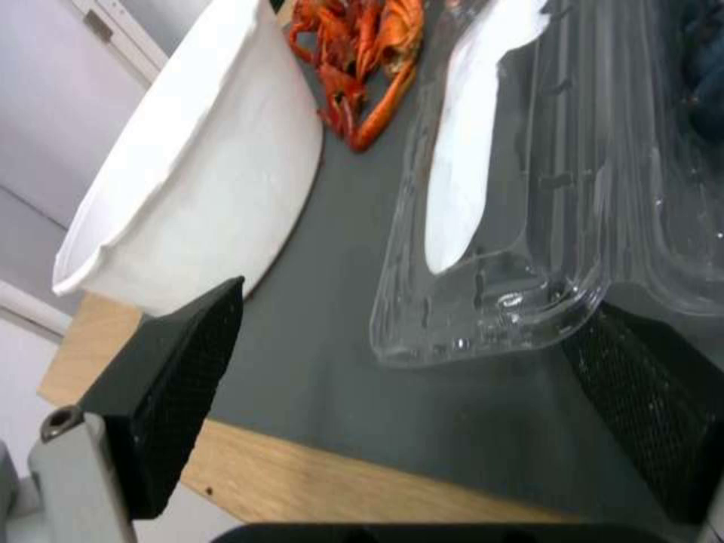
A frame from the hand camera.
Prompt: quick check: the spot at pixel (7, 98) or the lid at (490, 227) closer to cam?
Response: The lid at (490, 227)

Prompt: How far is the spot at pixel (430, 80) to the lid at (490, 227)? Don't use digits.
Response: Eleven centimetres

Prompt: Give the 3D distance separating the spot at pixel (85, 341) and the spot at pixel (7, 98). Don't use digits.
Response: Forty-three centimetres

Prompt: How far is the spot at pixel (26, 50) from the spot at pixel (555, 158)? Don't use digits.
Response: Eighty-nine centimetres

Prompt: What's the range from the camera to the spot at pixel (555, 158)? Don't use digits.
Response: Fourteen centimetres

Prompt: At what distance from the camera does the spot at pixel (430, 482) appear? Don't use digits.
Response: Fourteen centimetres

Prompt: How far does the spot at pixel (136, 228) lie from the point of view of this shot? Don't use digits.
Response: Twenty centimetres

